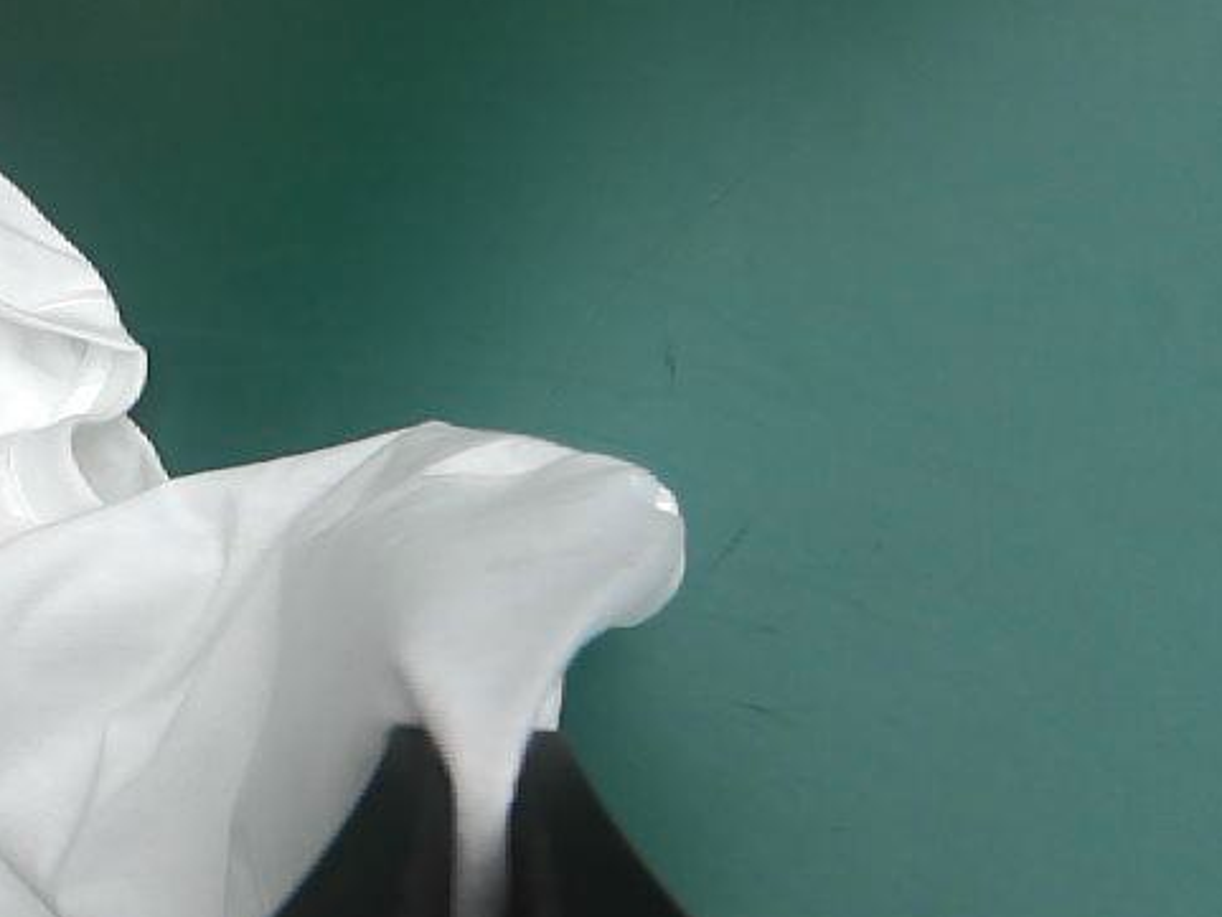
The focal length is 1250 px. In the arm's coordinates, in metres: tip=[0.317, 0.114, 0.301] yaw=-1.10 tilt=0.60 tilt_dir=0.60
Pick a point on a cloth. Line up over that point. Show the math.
Cloth: at (21, 689)
Where the gripper would land: (530, 797)
Gap right in the image ~ -0.107 m
Gap up in the image ~ 0.022 m
Image right, in the arm's axes = (cos(yaw), sin(yaw)) = (cos(-1.10), sin(-1.10)) = (0.454, -0.891)
Image up, in the arm's axes = (-sin(yaw), cos(yaw)) = (0.891, 0.454)
Move = gap right * image right + gap up * image up = -0.107 * (0.454, -0.891) + 0.022 * (0.891, 0.454) = (-0.029, 0.105) m
New position = tip + move = (0.317, 0.114) + (-0.029, 0.105) = (0.288, 0.219) m
Distance to move = sqrt((-0.029)**2 + 0.105**2) = 0.109 m
Lined up already (within 0.02 m)? 0.109 >= 0.02, so no
